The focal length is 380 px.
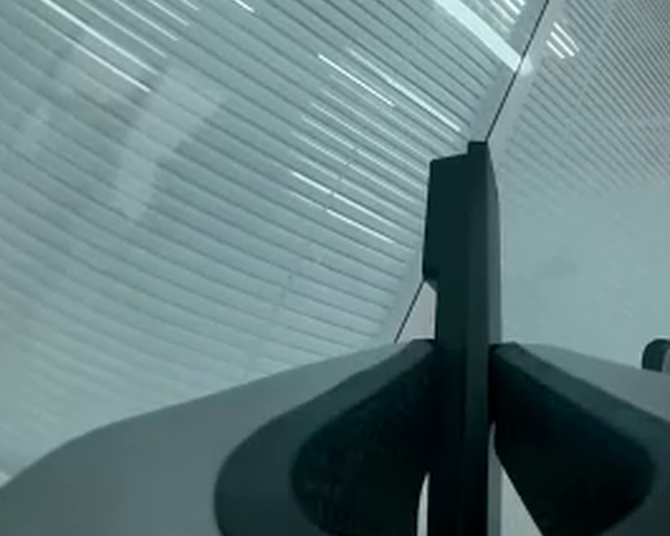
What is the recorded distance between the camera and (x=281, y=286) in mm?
501

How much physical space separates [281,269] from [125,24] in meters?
0.334

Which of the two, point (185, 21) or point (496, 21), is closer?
point (185, 21)

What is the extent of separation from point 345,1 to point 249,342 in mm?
450

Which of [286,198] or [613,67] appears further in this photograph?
[613,67]

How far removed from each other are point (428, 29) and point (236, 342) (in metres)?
0.491

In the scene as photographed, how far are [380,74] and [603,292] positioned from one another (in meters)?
0.638

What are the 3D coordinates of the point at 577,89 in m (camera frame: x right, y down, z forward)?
(0.435, -0.315, 0.544)

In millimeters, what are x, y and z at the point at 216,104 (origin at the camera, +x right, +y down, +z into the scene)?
(-142, -176, 417)

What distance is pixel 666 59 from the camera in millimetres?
597

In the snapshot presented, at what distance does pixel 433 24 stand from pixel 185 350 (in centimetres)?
54.0

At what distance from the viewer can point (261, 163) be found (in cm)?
45.1

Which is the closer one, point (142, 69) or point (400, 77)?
point (142, 69)

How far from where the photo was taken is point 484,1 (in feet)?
1.507

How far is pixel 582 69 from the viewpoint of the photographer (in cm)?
53.6

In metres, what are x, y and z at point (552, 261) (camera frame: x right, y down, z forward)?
(0.385, 0.004, 0.621)

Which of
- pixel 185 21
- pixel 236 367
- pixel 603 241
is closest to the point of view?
pixel 185 21

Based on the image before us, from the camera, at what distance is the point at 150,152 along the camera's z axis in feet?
1.356

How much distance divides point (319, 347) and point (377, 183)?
23.4cm

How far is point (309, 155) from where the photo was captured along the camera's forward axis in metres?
0.464

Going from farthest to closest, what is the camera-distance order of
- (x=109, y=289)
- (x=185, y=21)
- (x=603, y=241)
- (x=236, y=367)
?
(x=603, y=241)
(x=236, y=367)
(x=109, y=289)
(x=185, y=21)

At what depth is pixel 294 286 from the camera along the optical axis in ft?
1.659

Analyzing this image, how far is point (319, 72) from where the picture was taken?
0.436 meters
